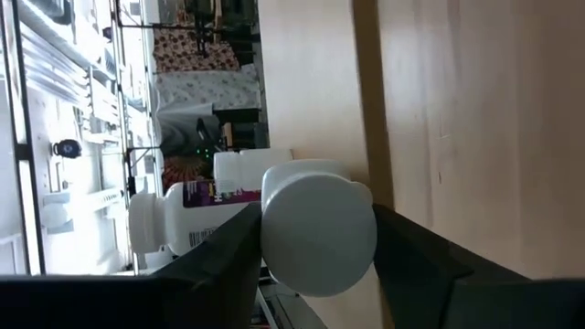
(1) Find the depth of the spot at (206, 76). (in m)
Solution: roughly 3.091 m
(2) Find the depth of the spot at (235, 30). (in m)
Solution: roughly 3.168 m
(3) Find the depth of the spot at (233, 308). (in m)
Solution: roughly 0.068 m
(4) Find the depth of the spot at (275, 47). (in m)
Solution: roughly 0.291 m
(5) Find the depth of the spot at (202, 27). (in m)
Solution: roughly 3.053 m
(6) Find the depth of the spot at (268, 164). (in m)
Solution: roughly 0.259 m
